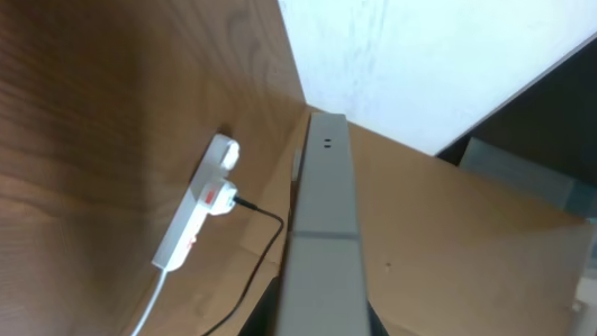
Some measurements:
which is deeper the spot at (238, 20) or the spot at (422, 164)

the spot at (422, 164)

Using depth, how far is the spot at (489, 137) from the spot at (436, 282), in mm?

367 millimeters

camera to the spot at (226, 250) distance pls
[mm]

862 millimeters

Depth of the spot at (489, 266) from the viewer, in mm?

827 millimeters

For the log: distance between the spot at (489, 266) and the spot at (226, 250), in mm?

615 millimeters

